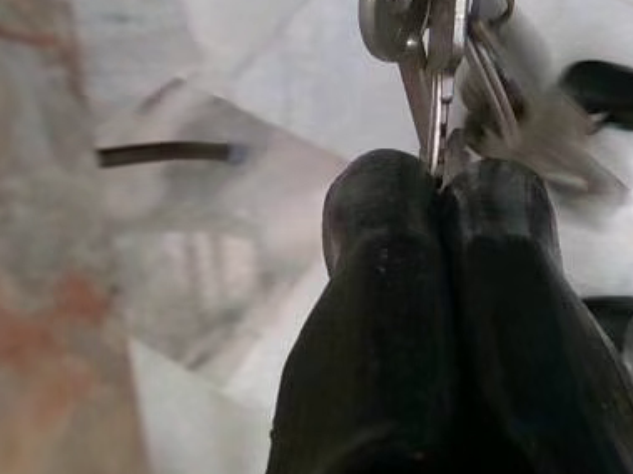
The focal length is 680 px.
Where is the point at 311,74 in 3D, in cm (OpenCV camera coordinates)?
(-0.7, -20.0, 82.5)

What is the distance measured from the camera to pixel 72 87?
24.19 inches

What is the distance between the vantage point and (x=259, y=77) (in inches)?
33.10

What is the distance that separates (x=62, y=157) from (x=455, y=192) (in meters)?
0.544

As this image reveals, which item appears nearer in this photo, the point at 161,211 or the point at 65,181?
the point at 65,181

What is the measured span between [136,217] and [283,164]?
0.201 meters

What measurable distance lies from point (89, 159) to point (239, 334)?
0.307m

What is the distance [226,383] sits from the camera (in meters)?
0.835

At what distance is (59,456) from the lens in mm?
506

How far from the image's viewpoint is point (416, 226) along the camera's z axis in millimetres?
78

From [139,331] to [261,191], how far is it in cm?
22.8

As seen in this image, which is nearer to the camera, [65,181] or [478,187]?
[478,187]

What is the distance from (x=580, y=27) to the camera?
0.738 metres

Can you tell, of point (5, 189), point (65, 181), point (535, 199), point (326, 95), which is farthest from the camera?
point (326, 95)

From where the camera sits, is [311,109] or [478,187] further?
[311,109]

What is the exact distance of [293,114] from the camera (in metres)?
0.829

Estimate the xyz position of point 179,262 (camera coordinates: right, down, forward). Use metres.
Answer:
(-0.168, 0.031, 0.857)

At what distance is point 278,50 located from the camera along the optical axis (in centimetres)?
83.6

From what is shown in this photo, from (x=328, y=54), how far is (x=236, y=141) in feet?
0.514

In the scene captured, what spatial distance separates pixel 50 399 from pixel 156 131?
1.438ft

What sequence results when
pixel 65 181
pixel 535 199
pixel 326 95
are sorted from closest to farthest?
pixel 535 199
pixel 65 181
pixel 326 95

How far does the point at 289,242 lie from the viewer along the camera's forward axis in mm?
824

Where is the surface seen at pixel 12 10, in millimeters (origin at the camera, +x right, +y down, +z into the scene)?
(-247, -185, 558)
